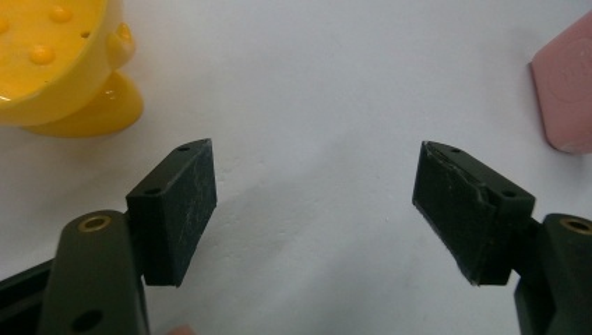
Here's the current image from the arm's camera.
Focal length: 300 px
### Quick one: point (465, 124) or point (485, 275), which is farther out from the camera?
point (465, 124)

### is point (260, 141) closer than 36 centimeters to the camera
Write 1 for yes and 0 for no.
1

### Is point (567, 159) or point (179, 102) the nearer one?
point (179, 102)

### Quick one: depth of point (140, 42)?
about 15.2 centimeters

### Point (179, 102) to point (567, 159), how far?
about 22.2 centimeters

### What's the distance to point (312, 193) from the camera position?
about 13.7 centimeters

